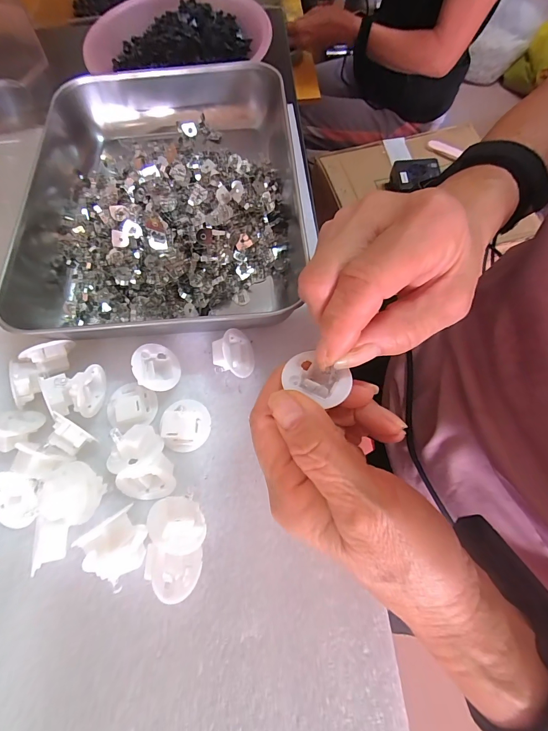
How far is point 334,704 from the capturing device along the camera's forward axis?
7.18 inches

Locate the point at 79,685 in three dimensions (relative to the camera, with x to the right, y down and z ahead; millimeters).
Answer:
(-101, 163, 185)

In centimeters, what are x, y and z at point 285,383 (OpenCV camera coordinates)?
(0.4, 0.7, 16.5)

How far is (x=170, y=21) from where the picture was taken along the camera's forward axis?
30.0cm

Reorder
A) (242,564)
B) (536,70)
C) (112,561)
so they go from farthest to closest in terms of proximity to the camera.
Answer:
1. (536,70)
2. (242,564)
3. (112,561)

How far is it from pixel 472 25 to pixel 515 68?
1.341 metres

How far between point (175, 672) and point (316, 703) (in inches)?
2.84

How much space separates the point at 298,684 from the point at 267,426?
0.444 feet

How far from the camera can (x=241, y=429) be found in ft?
0.728

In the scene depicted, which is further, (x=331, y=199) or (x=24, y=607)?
(x=331, y=199)

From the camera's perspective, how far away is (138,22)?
0.349m

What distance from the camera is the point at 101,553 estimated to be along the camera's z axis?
17.8cm

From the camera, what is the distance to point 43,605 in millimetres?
195

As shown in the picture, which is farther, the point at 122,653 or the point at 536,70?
the point at 536,70

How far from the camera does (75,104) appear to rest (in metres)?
0.272

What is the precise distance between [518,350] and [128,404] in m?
0.267

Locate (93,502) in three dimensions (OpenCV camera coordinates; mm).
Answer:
(-104, 76, 195)

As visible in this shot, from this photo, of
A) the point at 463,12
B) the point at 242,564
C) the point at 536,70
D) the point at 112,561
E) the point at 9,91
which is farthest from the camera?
the point at 536,70

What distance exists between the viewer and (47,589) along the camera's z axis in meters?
0.197

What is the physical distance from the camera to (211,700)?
0.183 m

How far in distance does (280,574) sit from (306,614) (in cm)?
2.2

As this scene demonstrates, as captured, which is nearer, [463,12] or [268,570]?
[268,570]

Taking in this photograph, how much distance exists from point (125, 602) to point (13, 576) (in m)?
0.068
